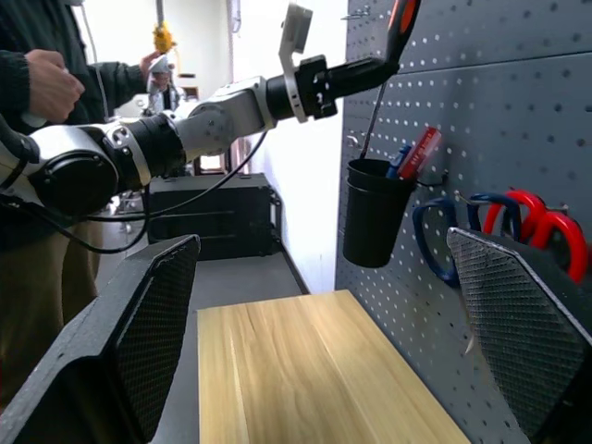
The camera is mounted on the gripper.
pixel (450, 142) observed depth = 0.381 m
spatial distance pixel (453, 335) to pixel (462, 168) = 0.194 m
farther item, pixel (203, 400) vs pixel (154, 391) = pixel (203, 400)
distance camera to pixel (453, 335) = 0.420 m
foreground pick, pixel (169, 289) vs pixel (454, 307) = pixel (169, 289)
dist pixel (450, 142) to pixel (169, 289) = 0.371 m
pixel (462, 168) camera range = 0.367 m
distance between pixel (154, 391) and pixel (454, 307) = 0.406 m
